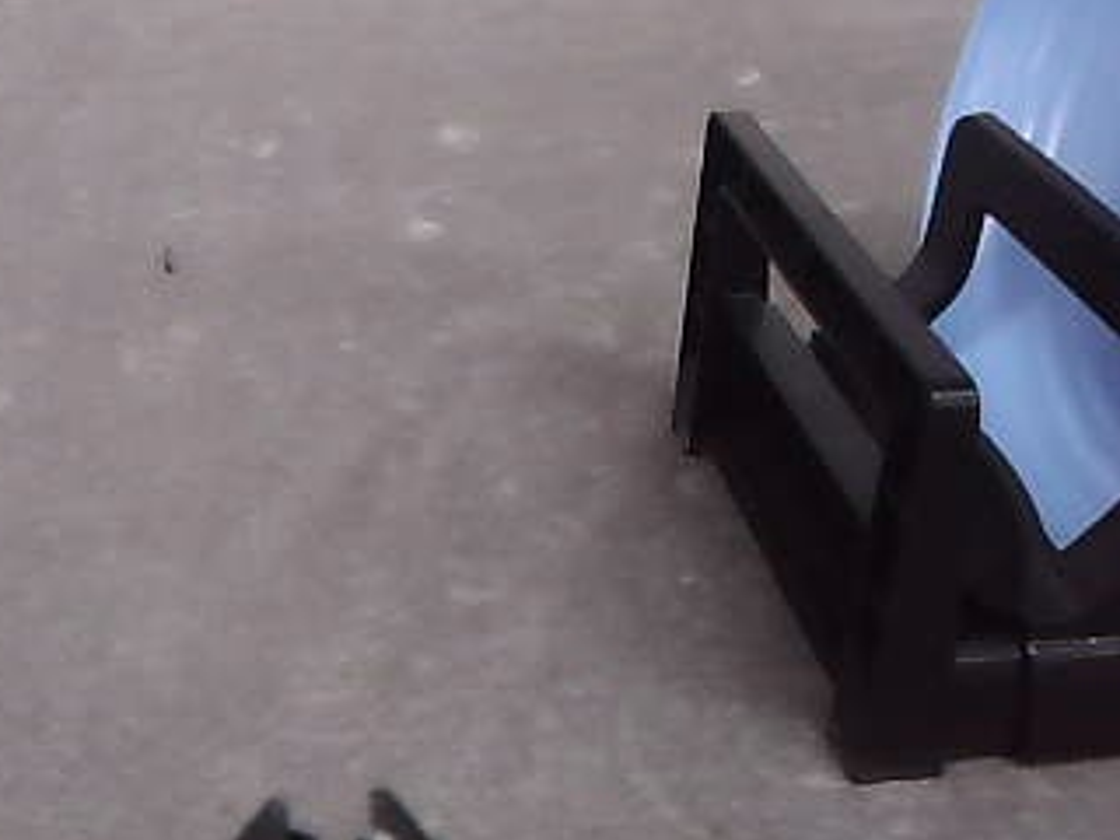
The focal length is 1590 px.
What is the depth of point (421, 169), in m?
0.512
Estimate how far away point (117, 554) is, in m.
0.346
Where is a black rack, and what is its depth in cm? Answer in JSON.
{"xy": [971, 638], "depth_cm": 27.8}
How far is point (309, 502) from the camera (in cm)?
36.1
